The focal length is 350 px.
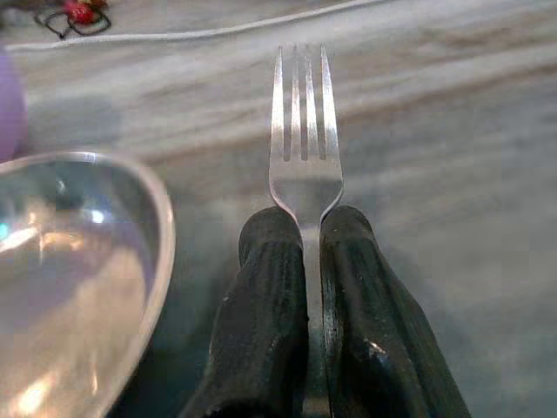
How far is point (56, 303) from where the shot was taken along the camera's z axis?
124 mm

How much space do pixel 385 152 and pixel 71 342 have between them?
0.14m

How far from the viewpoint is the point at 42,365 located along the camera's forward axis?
0.11 metres

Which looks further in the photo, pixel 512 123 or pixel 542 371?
pixel 512 123

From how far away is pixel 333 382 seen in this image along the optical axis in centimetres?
6.8

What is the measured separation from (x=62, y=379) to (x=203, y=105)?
0.476 feet

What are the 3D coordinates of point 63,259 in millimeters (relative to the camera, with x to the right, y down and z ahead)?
(-82, 21, 135)

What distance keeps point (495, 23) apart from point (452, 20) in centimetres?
2.5

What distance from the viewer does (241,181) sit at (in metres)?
0.15

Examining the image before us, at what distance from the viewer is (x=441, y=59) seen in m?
0.19

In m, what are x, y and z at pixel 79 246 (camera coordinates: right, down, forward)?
(-0.077, 0.017, 0.136)

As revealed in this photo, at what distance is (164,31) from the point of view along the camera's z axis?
29.0 centimetres

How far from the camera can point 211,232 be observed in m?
0.13

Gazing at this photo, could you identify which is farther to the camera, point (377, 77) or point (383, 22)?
point (383, 22)

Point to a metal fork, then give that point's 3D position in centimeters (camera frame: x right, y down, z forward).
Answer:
(306,180), at (1.0, -0.8, 12.7)

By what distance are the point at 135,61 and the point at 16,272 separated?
18.1 centimetres

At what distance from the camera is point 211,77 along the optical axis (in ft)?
0.73

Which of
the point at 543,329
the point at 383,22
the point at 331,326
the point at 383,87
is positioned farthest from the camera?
the point at 383,22
